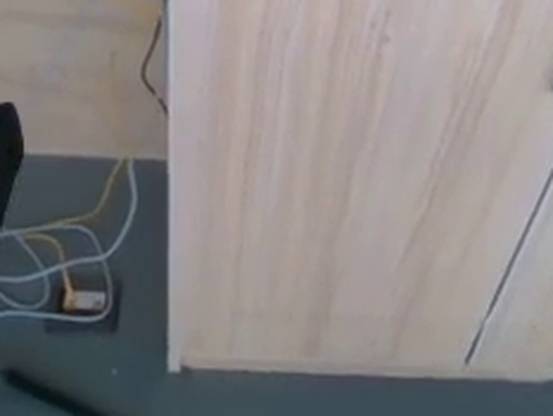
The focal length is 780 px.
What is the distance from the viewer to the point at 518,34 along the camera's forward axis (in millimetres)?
779

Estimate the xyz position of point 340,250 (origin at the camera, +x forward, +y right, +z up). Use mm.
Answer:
(1017, 81, -53)

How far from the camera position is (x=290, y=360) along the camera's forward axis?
119.9 centimetres

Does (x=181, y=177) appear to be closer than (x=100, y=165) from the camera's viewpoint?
Yes

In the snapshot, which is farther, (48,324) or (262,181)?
(48,324)

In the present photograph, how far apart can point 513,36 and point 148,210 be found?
0.814 m

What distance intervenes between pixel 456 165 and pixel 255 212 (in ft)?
0.805

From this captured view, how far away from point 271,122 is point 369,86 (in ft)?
0.370

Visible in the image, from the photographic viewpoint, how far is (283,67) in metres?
0.800

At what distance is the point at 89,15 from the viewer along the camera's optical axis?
131.0 cm

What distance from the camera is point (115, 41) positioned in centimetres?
134.7

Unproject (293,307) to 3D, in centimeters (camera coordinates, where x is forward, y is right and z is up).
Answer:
(110.2, 2.2, -13.6)

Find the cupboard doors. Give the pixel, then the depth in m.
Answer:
(414, 124), 0.864 m

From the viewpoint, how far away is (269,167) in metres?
0.904

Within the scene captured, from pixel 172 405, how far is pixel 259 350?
161mm

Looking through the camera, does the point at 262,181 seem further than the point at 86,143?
No

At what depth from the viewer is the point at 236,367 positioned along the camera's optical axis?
1.211 m

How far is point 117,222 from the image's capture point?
1.402 meters
